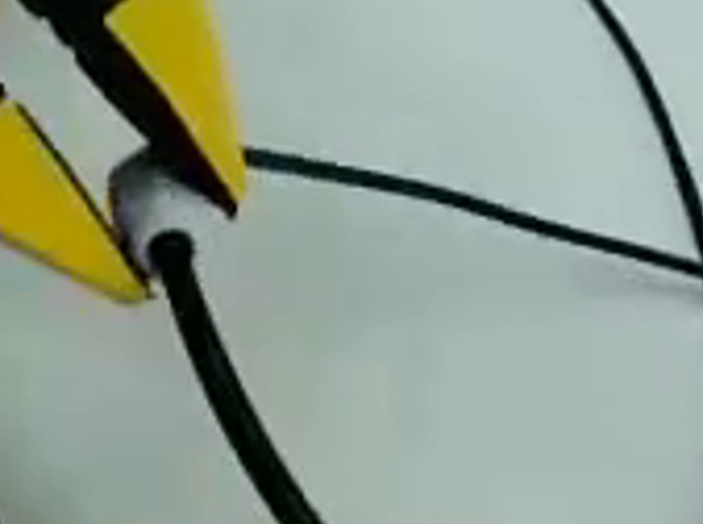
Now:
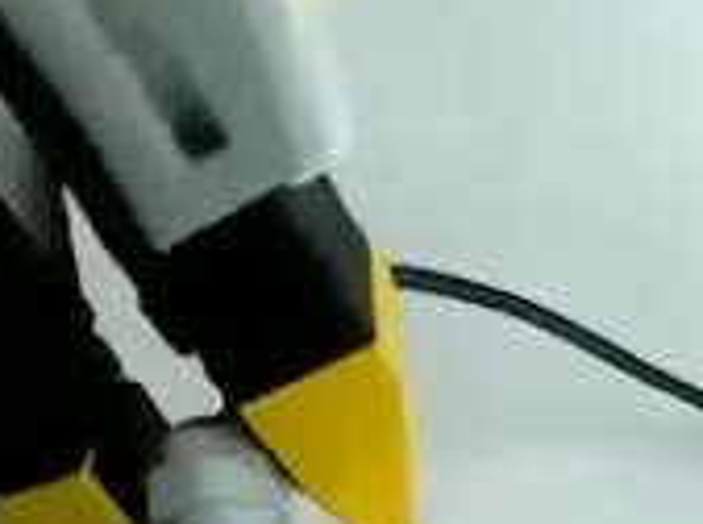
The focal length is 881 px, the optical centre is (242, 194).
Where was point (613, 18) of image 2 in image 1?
[363, 15]
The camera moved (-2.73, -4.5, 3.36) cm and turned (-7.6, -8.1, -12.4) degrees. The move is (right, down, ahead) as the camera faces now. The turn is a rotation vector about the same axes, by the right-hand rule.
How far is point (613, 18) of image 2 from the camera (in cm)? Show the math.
Same point in image 1: (363, 15)
Lens distortion: too large to triangulate
Depth ≈ 39.2 cm
